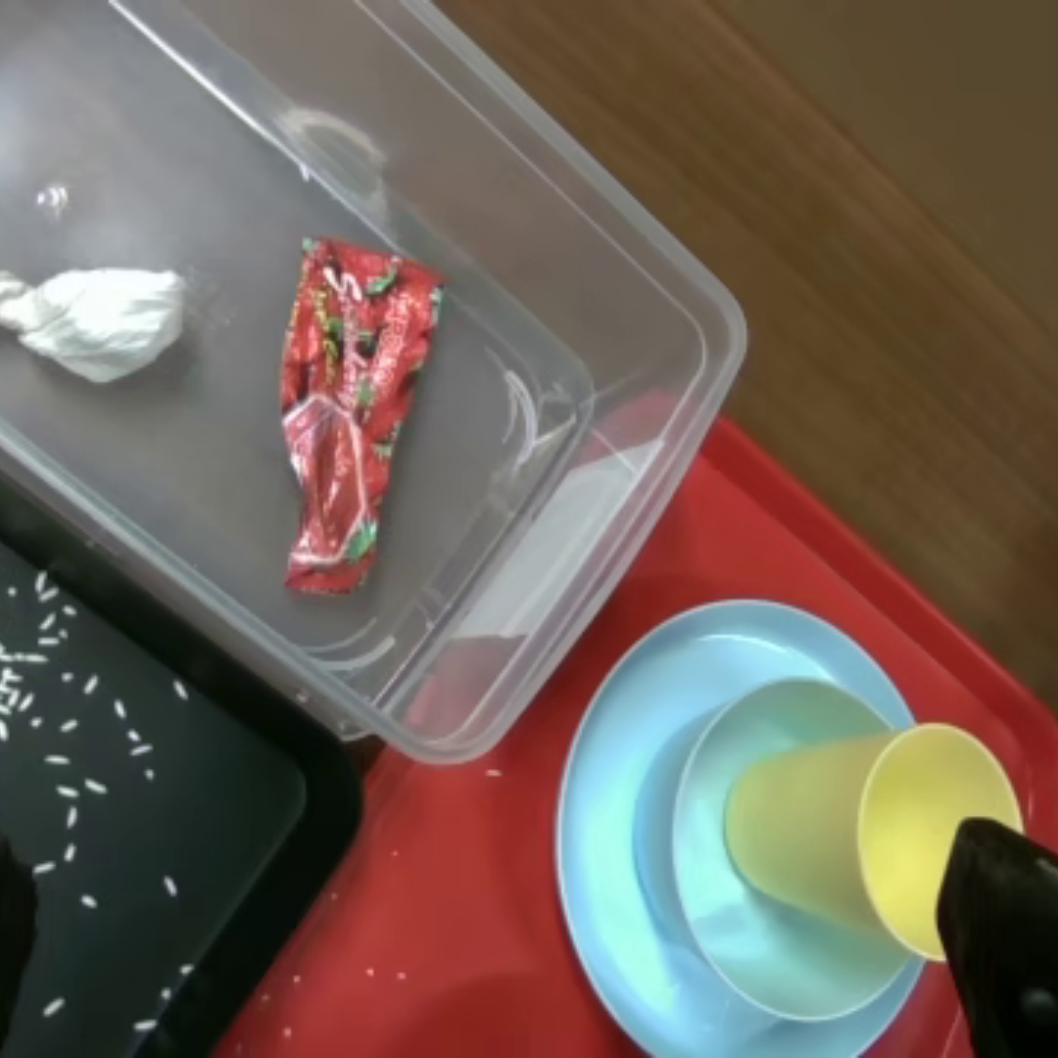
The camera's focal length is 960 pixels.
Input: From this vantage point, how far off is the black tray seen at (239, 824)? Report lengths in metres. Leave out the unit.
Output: 0.319
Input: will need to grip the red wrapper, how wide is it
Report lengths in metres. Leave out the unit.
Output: 0.044
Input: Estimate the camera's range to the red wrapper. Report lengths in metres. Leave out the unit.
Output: 0.361
